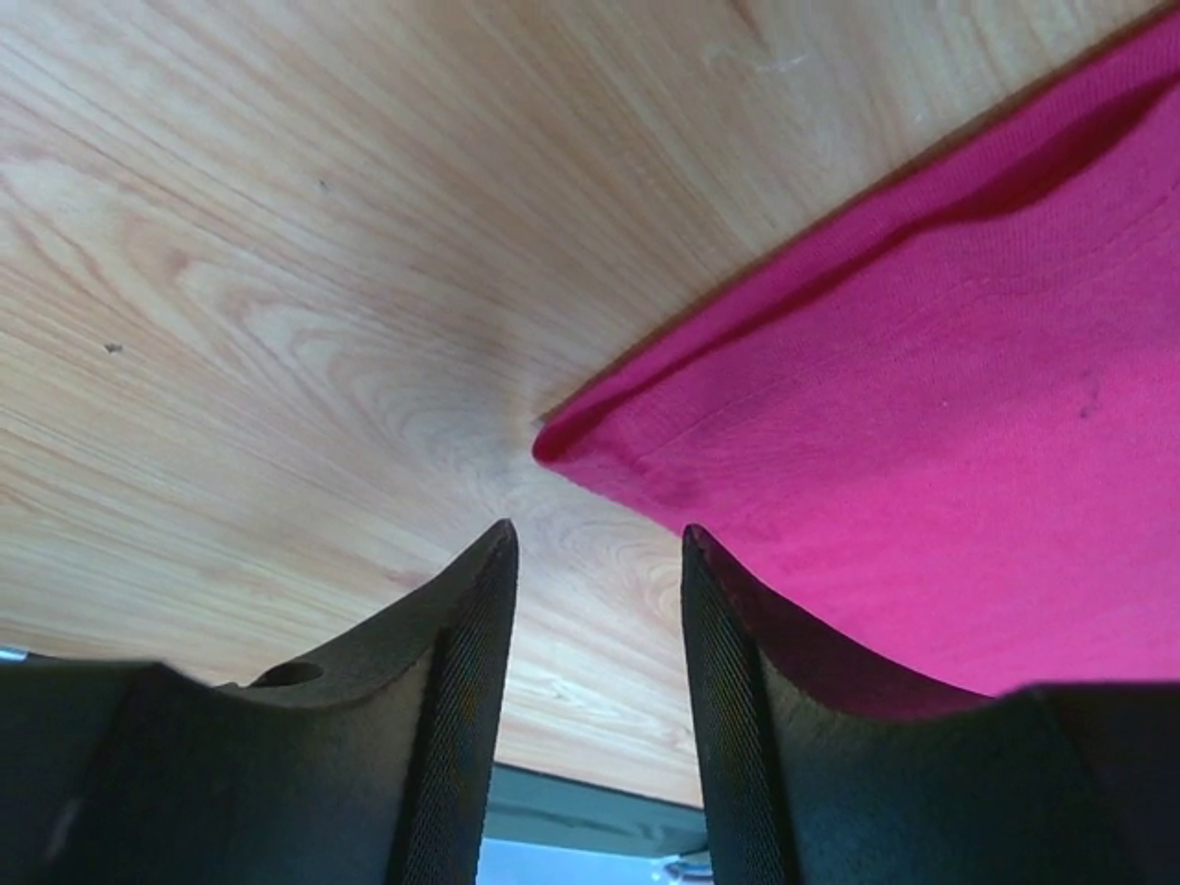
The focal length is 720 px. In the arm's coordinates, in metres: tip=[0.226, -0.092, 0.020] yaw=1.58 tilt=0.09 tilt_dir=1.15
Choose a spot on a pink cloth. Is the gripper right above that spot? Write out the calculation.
Pink cloth: pixel (919, 419)
Spot straight below the gripper: (593, 496)
Gap right in the image ≈ 0.065 m
Gap up in the image ≈ 0.020 m
Image right, in the arm's axes = (cos(yaw), sin(yaw)) = (cos(1.58), sin(1.58)) = (-0.009, 1.000)
Image up, in the arm's axes = (-sin(yaw), cos(yaw)) = (-1.000, -0.009)
Move = gap right · image right + gap up · image up = 0.065 · (-0.009, 1.000) + 0.020 · (-1.000, -0.009) = (-0.021, 0.065) m
New position = tip + move = (0.226, -0.092) + (-0.021, 0.065) = (0.205, -0.027) m
Distance to move = √((-0.021)² + 0.065²) = 0.068 m
Lined up (within 0.02 m)? 0.068 ≥ 0.02, so no
